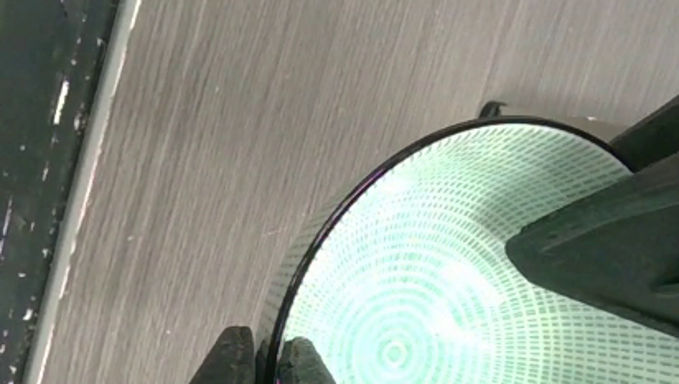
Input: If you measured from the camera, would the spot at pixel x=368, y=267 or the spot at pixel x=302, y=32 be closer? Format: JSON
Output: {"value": "spot at pixel x=368, y=267"}
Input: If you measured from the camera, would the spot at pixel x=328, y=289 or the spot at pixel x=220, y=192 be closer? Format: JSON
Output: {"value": "spot at pixel x=328, y=289"}
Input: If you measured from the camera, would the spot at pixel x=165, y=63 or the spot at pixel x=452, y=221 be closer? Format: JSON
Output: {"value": "spot at pixel x=452, y=221"}
